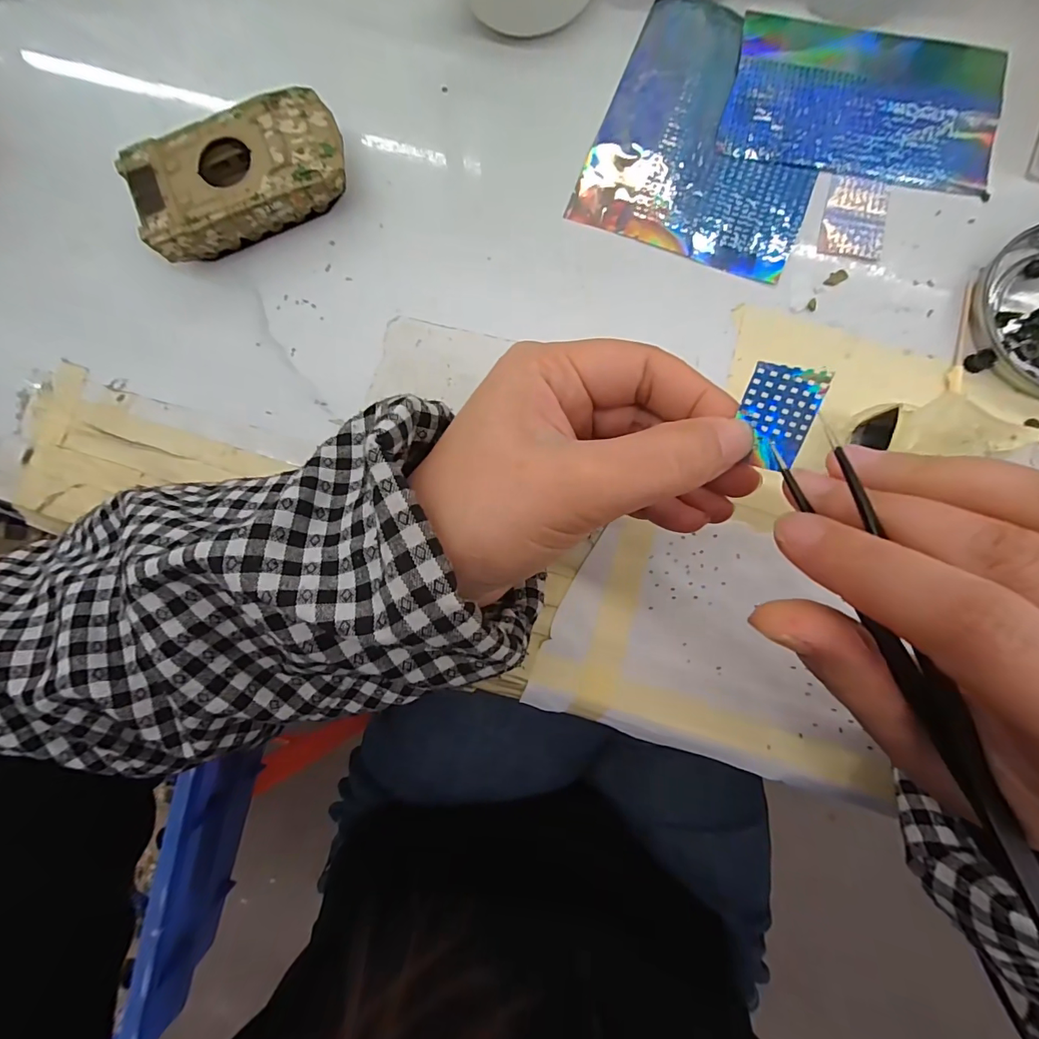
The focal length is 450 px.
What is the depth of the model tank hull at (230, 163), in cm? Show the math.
Opposite edges: (137, 216), (341, 136)
True span ≈ 10.4 cm
Span in the image = √((341 - 137)² + (216 - 136)²) = 219 px
Distance = focal length · true span / span in the image = 450 · 10.4 / 219 = 21.4 cm
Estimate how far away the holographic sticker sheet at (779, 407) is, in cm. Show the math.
Opposite edges: (806, 369), (768, 466)
True span ≈ 3.0 cm
Span in the image = √((806 - 768)² + (466 - 369)²) = 104 px
Distance = focal length · true span / span in the image = 450 · 3.0 / 104 = 13.0 cm
